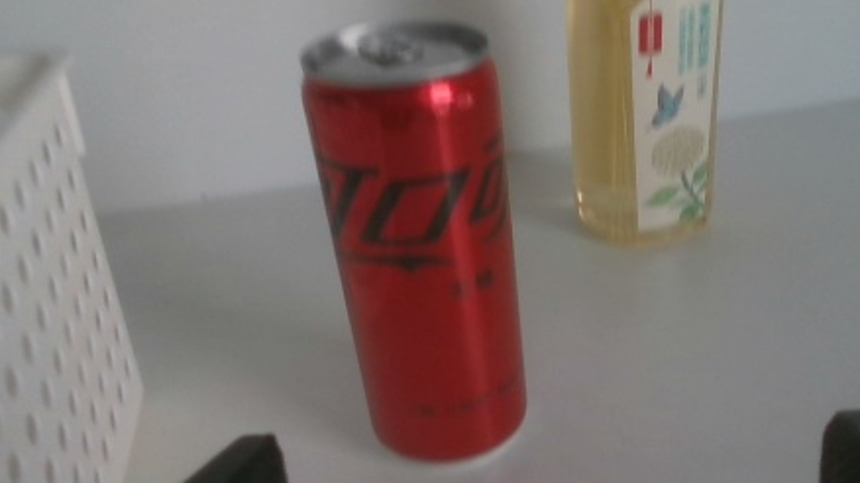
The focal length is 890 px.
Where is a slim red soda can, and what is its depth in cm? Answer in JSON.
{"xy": [399, 91], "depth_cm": 22.6}
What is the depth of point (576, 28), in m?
0.40
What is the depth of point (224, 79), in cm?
48.4
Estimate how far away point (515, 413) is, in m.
0.31
